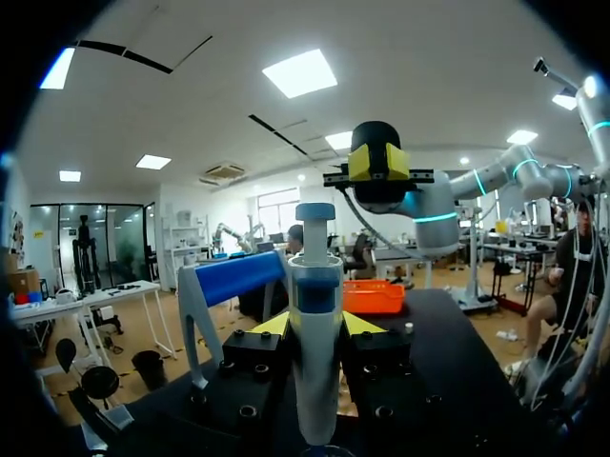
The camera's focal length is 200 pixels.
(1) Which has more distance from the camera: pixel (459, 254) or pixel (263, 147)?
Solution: Out of pixel (263, 147) and pixel (459, 254), the one further from the camera is pixel (459, 254).
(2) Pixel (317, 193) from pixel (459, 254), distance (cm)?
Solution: Pixel (459, 254) lies at a distance from pixel (317, 193) of about 427 cm.
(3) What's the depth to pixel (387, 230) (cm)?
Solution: Looking through the camera, pixel (387, 230) is about 519 cm away.
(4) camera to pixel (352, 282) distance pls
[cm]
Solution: Relative to the camera, pixel (352, 282) sits at a depth of 85 cm.
